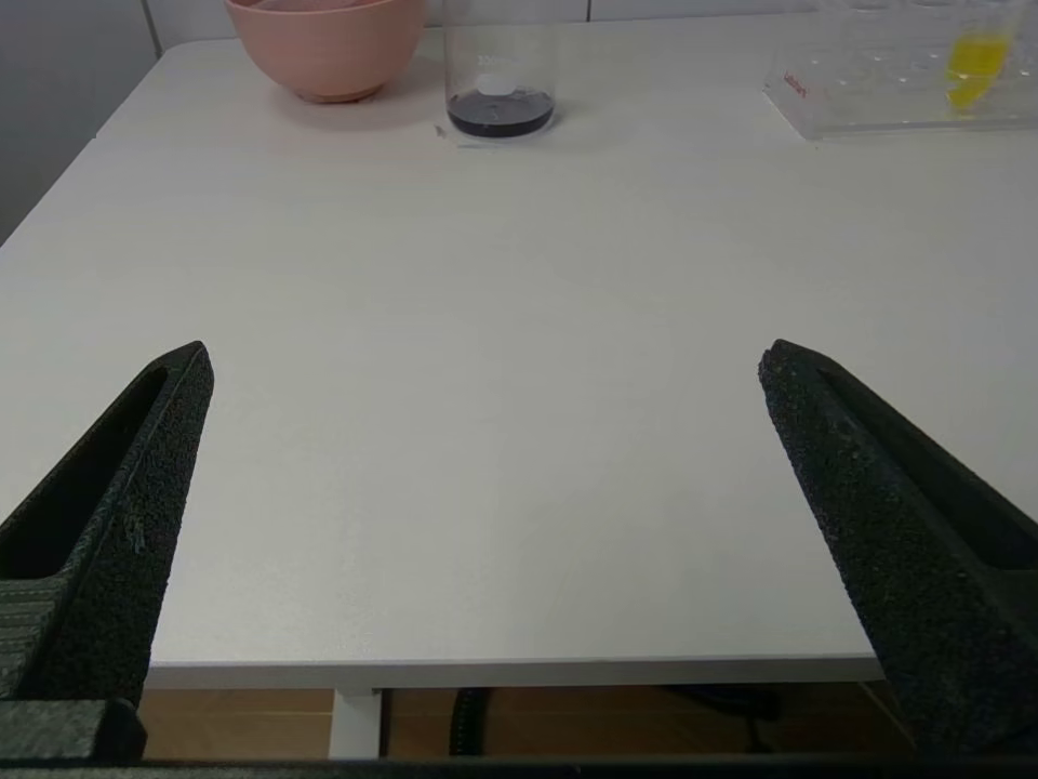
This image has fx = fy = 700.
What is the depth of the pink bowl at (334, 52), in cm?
49.3
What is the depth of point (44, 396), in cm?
31.4
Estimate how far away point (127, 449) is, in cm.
9.4
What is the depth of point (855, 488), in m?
0.094
